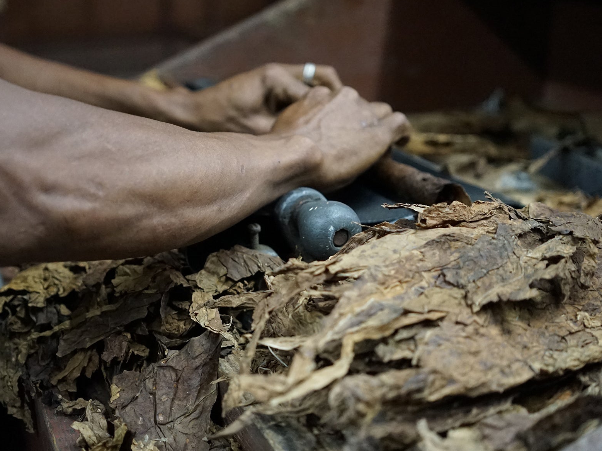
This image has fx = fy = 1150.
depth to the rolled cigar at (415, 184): 87 cm.
